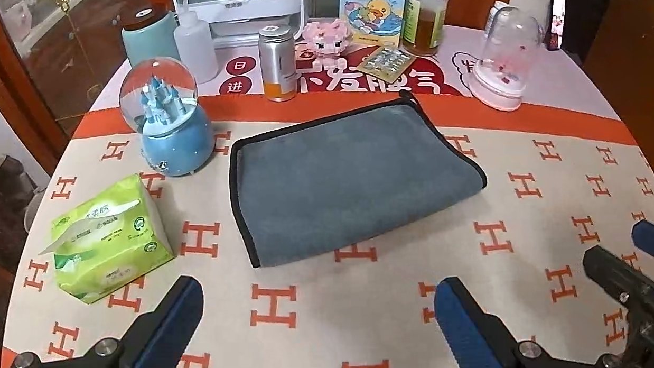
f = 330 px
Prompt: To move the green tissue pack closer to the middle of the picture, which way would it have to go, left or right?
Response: right

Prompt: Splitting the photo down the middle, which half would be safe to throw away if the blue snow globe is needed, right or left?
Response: right

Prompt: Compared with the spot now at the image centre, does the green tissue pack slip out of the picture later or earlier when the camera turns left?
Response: later

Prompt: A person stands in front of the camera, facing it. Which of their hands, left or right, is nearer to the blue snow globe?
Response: right

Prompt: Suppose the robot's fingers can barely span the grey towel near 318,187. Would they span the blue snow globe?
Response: yes

